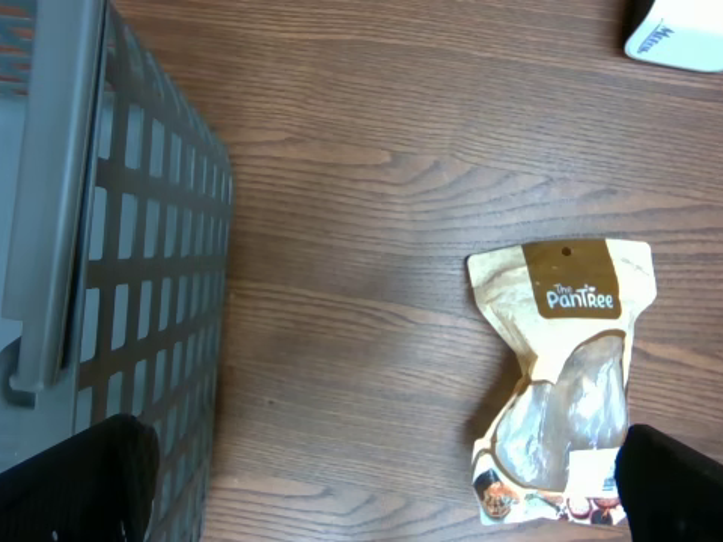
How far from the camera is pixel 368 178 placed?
0.41 m

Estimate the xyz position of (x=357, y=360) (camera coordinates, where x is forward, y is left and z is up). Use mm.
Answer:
(414, 3, -76)

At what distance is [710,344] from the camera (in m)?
0.39

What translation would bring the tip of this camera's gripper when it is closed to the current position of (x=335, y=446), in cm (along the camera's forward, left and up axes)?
(32.3, 2.6, -11.6)

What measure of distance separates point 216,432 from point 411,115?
0.32 metres

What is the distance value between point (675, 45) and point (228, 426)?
471mm

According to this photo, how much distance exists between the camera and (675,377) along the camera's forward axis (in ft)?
1.30

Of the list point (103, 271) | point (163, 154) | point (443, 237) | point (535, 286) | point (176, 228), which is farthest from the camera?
point (443, 237)

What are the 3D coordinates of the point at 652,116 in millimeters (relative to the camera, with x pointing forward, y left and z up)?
(392, -241, 128)

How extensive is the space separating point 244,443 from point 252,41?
0.34 m

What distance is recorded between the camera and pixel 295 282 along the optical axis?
0.42 meters

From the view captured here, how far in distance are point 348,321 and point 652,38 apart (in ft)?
1.06

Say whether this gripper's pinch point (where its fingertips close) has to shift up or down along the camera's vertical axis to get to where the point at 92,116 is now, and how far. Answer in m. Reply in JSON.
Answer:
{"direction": "up", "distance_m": 0.082}

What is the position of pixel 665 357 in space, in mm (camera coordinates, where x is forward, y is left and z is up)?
(395, -254, -73)

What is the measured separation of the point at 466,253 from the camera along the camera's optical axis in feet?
1.33

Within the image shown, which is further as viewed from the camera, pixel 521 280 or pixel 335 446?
pixel 335 446

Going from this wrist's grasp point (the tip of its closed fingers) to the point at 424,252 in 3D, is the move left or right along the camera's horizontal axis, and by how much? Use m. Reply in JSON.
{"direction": "right", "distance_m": 0.049}

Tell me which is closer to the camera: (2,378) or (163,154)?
(163,154)

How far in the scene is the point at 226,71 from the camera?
1.366ft

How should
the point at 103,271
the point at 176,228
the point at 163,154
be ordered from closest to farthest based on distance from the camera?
the point at 103,271 < the point at 163,154 < the point at 176,228

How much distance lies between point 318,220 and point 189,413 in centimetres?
17.9

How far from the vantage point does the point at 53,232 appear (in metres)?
0.15

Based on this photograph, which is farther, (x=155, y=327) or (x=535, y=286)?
(x=535, y=286)

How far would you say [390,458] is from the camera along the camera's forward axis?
41.5cm

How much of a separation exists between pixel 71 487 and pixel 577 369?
0.36 meters

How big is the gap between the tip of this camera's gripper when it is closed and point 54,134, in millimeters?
132

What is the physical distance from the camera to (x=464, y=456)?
0.41 metres
